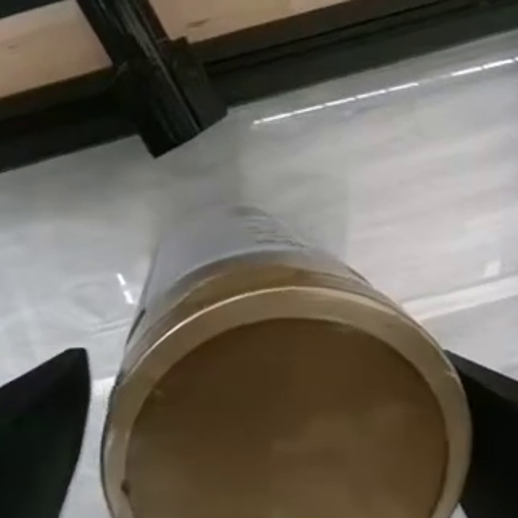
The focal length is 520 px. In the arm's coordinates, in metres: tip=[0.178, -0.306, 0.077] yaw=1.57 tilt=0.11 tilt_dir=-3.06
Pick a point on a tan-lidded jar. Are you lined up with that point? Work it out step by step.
Tan-lidded jar: at (285, 449)
Spot straight below the gripper: (267, 377)
Gap right in the image: about 0.001 m
Gap up in the image: about 0.001 m
Image right, in the arm's axes = (cos(yaw), sin(yaw)) = (cos(1.57), sin(1.57)) = (0.001, 1.000)
Image up, in the arm's axes = (-sin(yaw), cos(yaw)) = (-1.000, 0.001)
Move = gap right * image right + gap up * image up = 0.001 * (0.001, 1.000) + 0.001 * (-1.000, 0.001) = (-0.001, 0.001) m
Target = tip + move = (0.178, -0.306) + (-0.001, 0.001) = (0.177, -0.305) m
Length of the move = sqrt((-0.001)^2 + 0.001^2) = 0.001 m
Lined up (within 0.02 m)? 0.001 < 0.02, so yes
